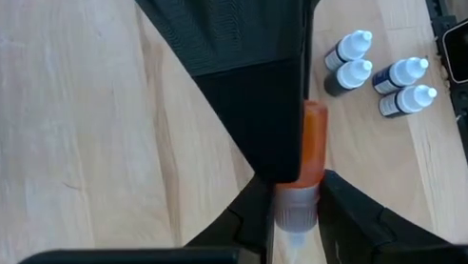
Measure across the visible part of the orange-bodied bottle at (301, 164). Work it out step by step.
Physical span ~ 4.1 cm
Edge pixels: (291, 231), (312, 100)
Span in the image = sqrt((312 - 291)**2 + (231 - 100)**2) = 133 px
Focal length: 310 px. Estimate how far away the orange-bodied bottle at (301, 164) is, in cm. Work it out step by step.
Distance = focal length * physical span / span in the image = 310 * 4.1 / 133 = 9.6 cm
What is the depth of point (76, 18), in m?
0.203
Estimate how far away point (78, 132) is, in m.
0.194
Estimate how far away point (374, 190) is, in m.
0.227
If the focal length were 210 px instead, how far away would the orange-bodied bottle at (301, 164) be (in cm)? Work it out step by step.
Distance = focal length * physical span / span in the image = 210 * 4.1 / 133 = 6.5 cm
